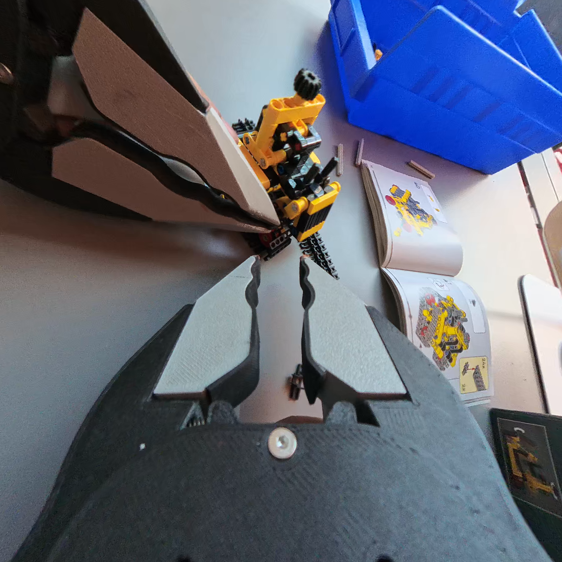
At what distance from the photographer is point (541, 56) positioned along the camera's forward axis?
0.318 meters

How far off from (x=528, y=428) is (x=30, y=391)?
1.037 ft

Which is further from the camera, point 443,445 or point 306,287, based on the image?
point 306,287

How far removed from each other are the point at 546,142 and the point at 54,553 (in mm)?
496

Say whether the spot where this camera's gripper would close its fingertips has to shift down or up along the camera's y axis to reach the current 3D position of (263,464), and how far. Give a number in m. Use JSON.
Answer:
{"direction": "down", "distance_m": 0.050}

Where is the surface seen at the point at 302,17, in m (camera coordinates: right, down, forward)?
(0.027, -0.328, 0.293)

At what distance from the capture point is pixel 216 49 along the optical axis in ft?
0.714

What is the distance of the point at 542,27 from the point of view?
320 millimetres

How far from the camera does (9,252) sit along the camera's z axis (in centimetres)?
11.6

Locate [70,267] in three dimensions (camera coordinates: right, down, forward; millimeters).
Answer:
(-111, -7, 124)

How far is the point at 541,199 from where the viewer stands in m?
0.410

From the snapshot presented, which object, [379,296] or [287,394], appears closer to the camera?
[287,394]

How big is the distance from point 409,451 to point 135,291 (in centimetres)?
14.0

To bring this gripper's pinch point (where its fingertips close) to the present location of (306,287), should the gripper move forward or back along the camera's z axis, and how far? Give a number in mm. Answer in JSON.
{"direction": "back", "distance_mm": 46}

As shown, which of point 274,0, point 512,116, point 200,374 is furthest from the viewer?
point 274,0

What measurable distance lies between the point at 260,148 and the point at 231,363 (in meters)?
0.118

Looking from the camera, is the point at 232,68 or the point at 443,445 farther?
the point at 232,68

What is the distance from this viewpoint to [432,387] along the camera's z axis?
6.5 centimetres

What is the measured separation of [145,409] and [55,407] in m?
0.085

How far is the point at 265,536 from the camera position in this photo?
0.038 meters

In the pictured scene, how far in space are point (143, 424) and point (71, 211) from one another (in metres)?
0.135

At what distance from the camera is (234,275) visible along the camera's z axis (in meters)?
0.113

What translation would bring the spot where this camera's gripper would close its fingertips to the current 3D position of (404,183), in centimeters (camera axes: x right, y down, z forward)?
(13.3, -9.0, 9.9)

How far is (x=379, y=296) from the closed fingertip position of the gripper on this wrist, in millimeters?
101

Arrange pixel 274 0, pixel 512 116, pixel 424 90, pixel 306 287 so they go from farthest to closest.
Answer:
pixel 274 0 → pixel 512 116 → pixel 424 90 → pixel 306 287

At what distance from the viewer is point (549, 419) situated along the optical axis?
0.170 metres

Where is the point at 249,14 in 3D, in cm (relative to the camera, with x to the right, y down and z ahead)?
(-3.4, -28.6, 25.3)
